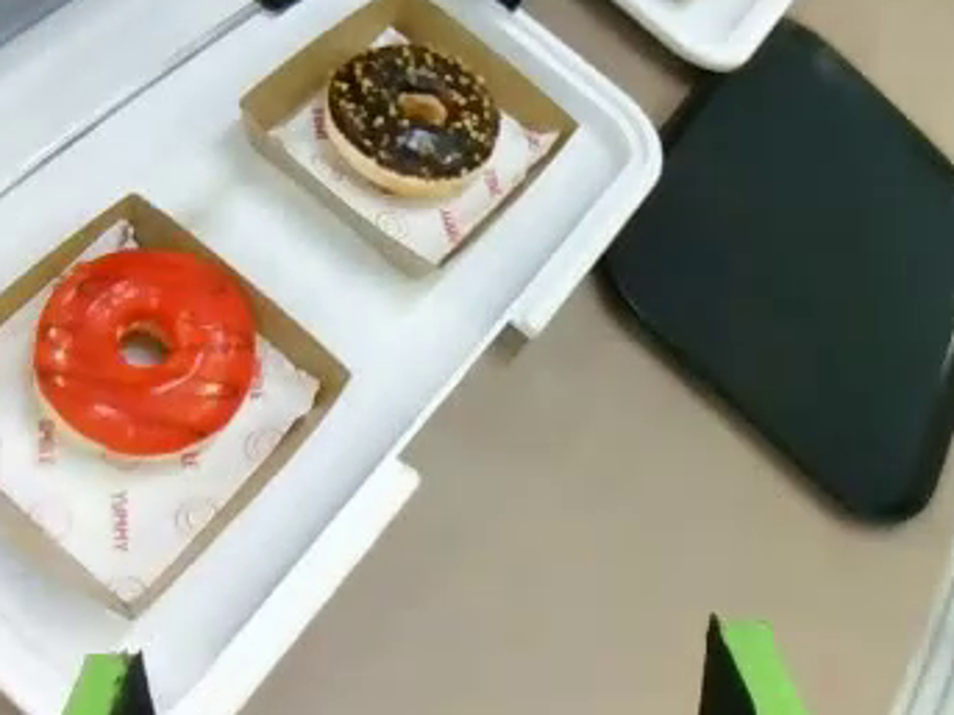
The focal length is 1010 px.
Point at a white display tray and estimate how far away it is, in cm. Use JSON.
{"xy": [407, 335], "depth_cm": 48.0}
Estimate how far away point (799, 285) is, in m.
0.59
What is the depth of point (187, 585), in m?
0.40
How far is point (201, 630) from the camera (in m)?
0.39
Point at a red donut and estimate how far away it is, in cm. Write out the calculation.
Location: (171, 301)
Edges: (34, 354), (254, 354)
Size in pixels = 254 - 34 = 220 px
Real size: about 9.2 cm
Depth = focal length * real size / size in pixels = 1010 * 9.2 / 220 = 42.2 cm
